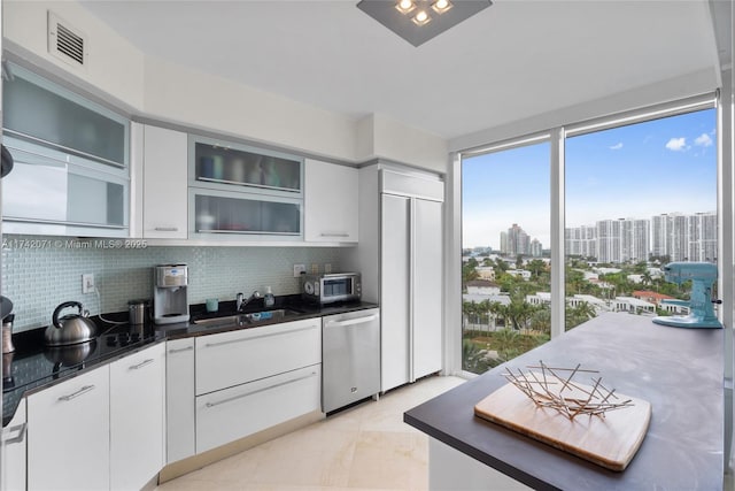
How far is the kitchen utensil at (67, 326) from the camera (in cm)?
183.8
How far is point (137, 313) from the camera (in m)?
2.236
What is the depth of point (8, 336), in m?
1.670
